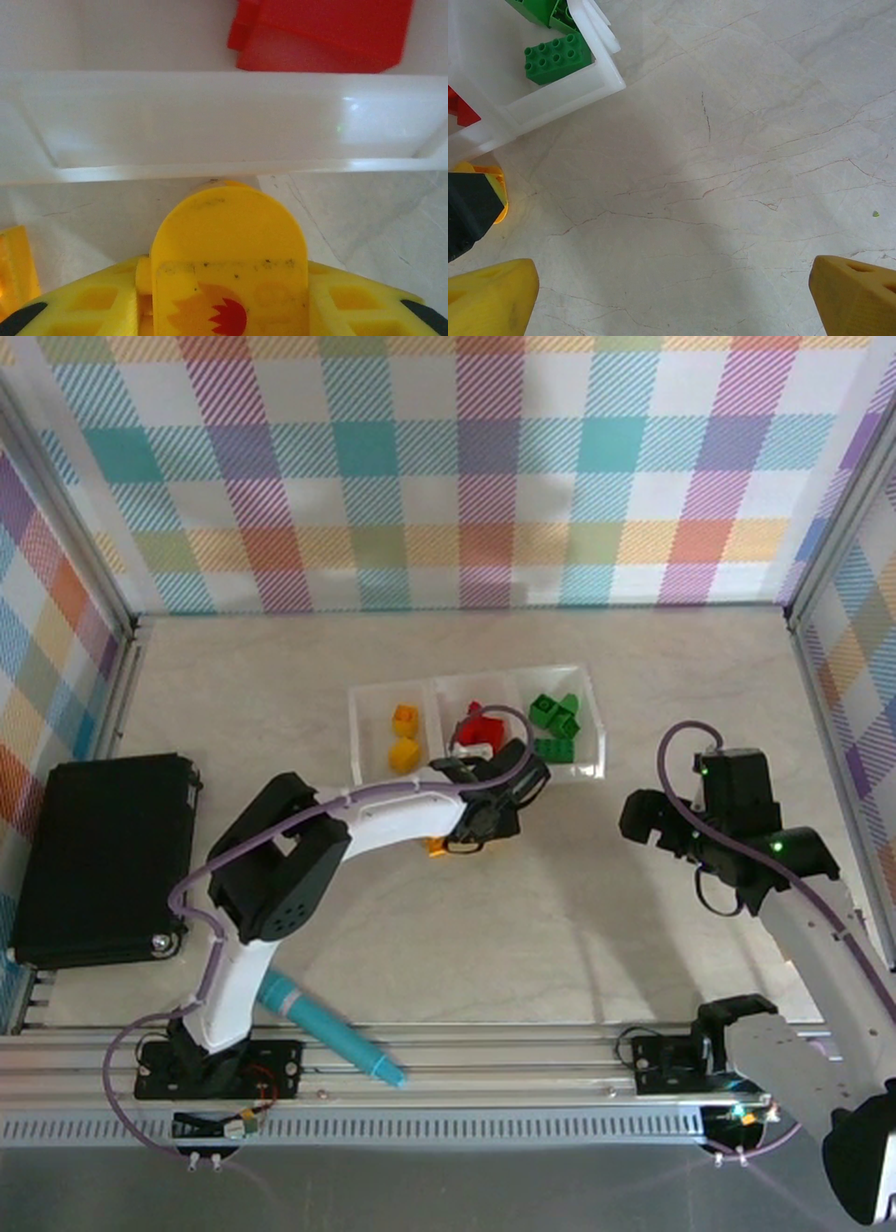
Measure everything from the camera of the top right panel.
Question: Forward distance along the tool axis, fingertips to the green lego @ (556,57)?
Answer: roughly 0.215 meters

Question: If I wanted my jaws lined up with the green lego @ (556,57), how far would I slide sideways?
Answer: left: 0.110 meters

